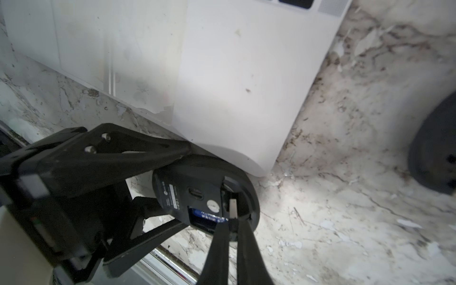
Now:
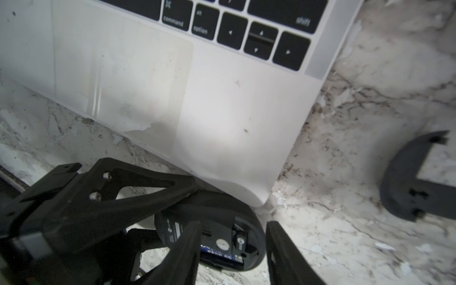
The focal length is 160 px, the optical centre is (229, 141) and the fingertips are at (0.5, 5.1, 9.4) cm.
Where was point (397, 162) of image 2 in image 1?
[433, 121]
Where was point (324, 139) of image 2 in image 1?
[340, 97]
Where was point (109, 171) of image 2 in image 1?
[108, 132]
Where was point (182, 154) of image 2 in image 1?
[182, 121]
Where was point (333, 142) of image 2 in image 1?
[352, 100]
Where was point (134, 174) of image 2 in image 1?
[131, 137]
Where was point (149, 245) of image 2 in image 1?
[152, 212]
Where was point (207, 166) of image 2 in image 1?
[206, 132]
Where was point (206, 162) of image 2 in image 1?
[205, 128]
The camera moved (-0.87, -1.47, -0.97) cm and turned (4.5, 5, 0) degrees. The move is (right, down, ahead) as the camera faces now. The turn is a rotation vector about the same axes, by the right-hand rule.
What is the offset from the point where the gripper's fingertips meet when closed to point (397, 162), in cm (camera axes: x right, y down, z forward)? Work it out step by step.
In image 1: (433, 121)
Lens distortion: small
With the camera's turn undone = (433, 121) rotated by (-4.5, -5, 0) degrees = (399, 135)
Disparity in y = 135 − 162 = -27 px
Pixels from centre = 135 − 141 = -6 px
Depth = (focal length × move down − pixels from centre × move ahead) / disparity = (160 × (-1.47) − (-6) × (-0.97)) / (-27) = (-235.2 − 5.82) / (-27) = -241.02 / (-27) = 8.9 cm
Right of the camera = (x − centre x) × depth / focal length = (397 − 229) × 8.9 / 160 = 9.3 cm
Down from the camera = (y − centre y) × depth / focal length = (162 − 141) × 8.9 / 160 = 1.2 cm
Offset = (right, down, depth) − fingertips = (9.3, 1.2, 8.9) − (0.5, 5.1, 9.4) = (8.8, -3.9, -0.5) cm
Would the fingertips close on that exact spot? no
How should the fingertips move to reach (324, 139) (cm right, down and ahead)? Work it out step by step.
In image 1: (340, 97)
Lens distortion: small, but non-square pixels can throw off triangulation
Estimated depth ≈ 10.7 cm
Right of the camera = (x − centre x) × depth / focal length = (324 − 229) × 10.7 / 160 = 6.4 cm
Down from the camera = (y − centre y) × depth / focal length = (139 − 141) × 10.7 / 160 = -0.1 cm
Offset = (right, down, depth) − fingertips = (6.4, -0.1, 10.7) − (0.5, 5.1, 9.4) = (5.9, -5.2, 1.3) cm
Would the fingertips close on that exact spot? no
